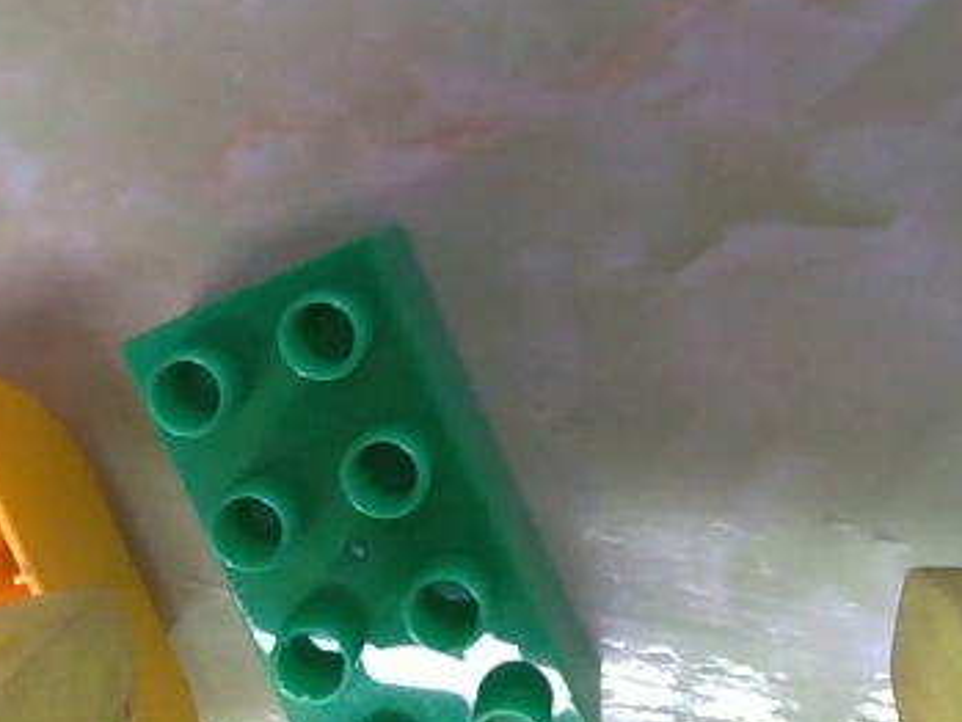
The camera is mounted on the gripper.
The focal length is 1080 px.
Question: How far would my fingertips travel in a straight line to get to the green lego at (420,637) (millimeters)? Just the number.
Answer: 24

